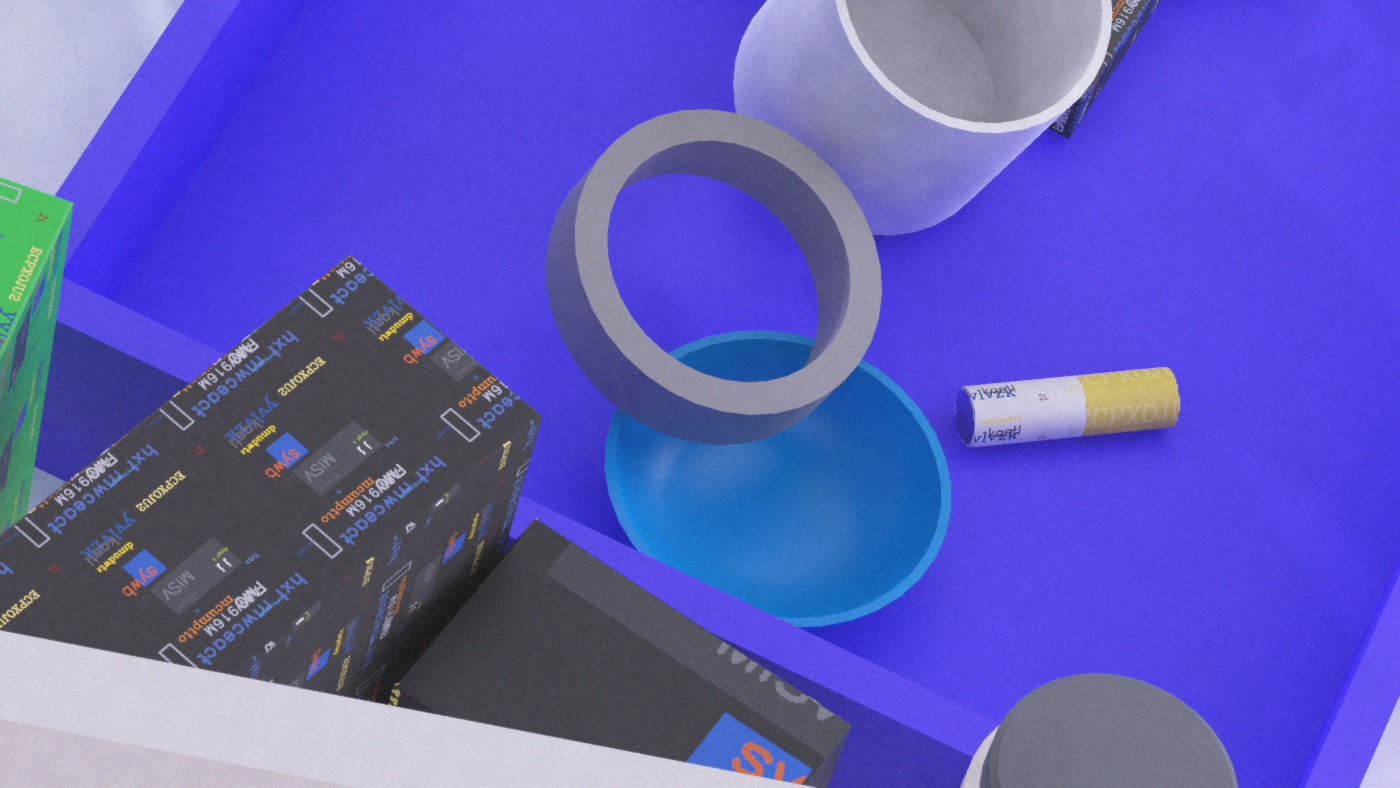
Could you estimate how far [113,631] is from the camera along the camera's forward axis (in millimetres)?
1365

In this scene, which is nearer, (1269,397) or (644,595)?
(644,595)

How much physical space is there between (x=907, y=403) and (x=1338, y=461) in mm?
142

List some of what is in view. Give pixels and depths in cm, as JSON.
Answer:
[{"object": "bowl", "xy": [789, 493], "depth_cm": 167.3}]

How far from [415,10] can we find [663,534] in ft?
0.664

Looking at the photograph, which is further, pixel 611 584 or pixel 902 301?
pixel 902 301

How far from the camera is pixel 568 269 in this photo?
1632 mm

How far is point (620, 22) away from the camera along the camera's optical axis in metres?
1.765

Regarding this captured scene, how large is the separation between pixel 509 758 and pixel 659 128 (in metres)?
0.542

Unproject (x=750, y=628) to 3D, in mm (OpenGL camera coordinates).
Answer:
(14, -64, -1563)

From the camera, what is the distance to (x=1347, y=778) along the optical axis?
5.152 ft

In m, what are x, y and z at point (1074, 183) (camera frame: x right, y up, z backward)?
(0.116, 0.065, -1.761)

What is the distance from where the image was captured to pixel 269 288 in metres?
1.685

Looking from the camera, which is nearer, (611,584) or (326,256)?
(611,584)

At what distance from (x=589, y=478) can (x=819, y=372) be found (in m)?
0.078

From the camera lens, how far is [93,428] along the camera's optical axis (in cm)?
161.2

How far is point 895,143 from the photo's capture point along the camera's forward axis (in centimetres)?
166.3

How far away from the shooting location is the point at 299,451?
140.3cm
